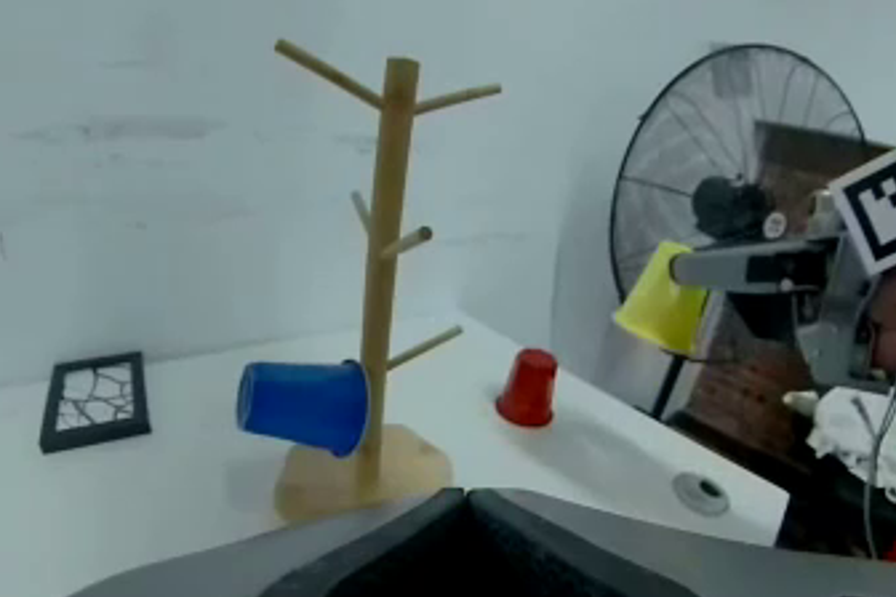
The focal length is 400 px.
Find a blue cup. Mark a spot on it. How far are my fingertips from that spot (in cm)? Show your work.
Where the fingertips would meet: at (485, 481), depth ≈ 11.0 cm
Blue cup: at (302, 403), depth ≈ 25.0 cm
Forward = object depth − fingertip depth = 25.0 − 11.0 = 14.0 cm
Right of the fingertips ≈ -11.0 cm
Down from the fingertips ≈ 1.8 cm
Distance = √(forward² + right² + down²) = √(14.0² + (-11.0)² + 1.8²) = 17.9 cm
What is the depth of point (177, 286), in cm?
44.5
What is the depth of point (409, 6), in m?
0.508
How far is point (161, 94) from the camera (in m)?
0.362
